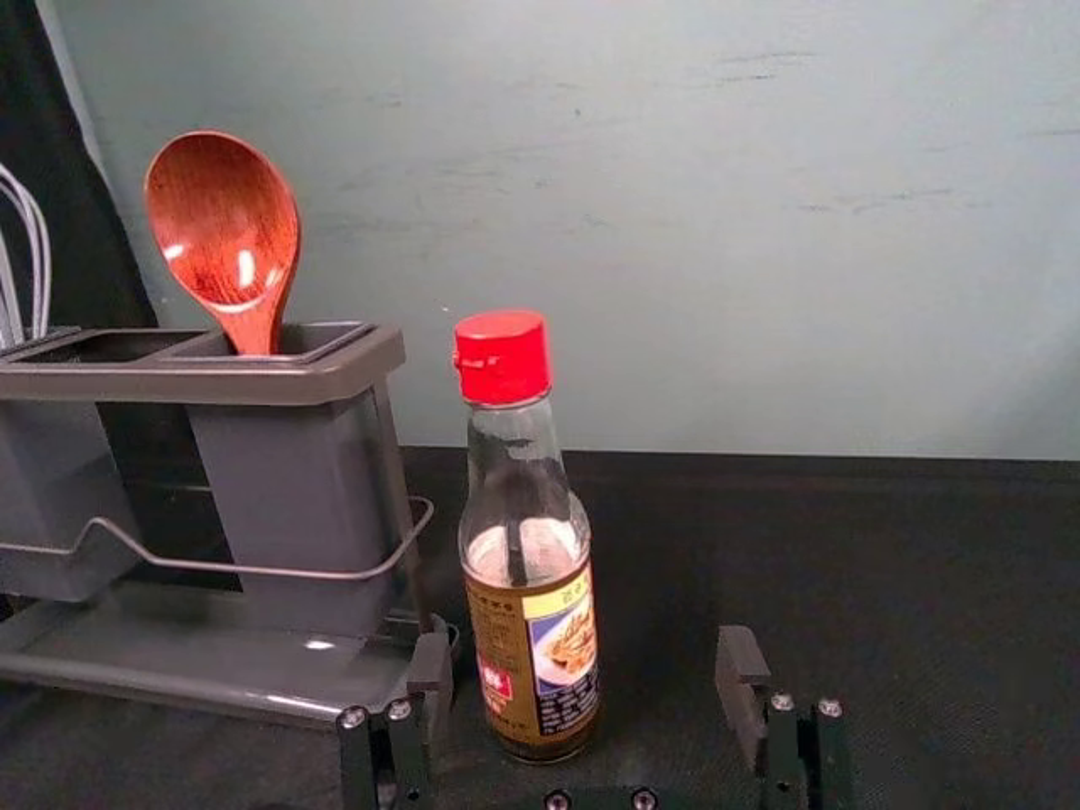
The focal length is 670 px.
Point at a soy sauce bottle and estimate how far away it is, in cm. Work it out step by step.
Position in the image: (534, 631)
Endpoints: (460, 539), (590, 531)
Apparent span = √((590 − 460)² + (539 − 531)²) = 130 px
Real span ≈ 4.7 cm
Distance from the camera = focal length × real span / apparent span = 670 × 4.7 / 130 = 24.2 cm
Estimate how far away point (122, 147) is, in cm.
82.8
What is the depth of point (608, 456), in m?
0.500
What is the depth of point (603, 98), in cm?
68.6
